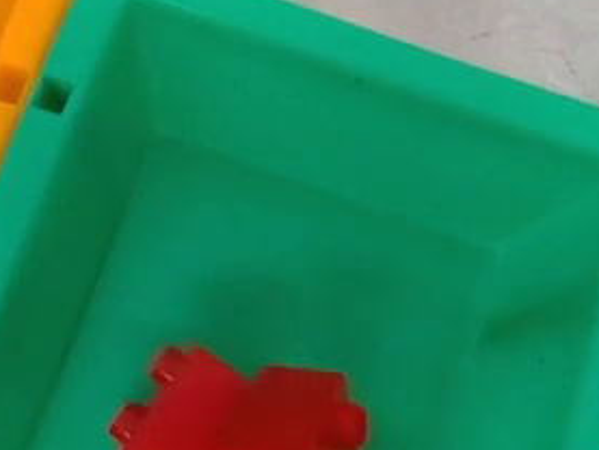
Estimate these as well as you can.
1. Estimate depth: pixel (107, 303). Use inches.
8.8 inches
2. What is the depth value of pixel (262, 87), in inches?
7.2 inches
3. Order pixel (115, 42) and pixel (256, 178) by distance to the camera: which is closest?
pixel (115, 42)
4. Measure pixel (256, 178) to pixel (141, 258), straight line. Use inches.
1.5 inches
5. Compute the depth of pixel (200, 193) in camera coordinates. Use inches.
9.1 inches
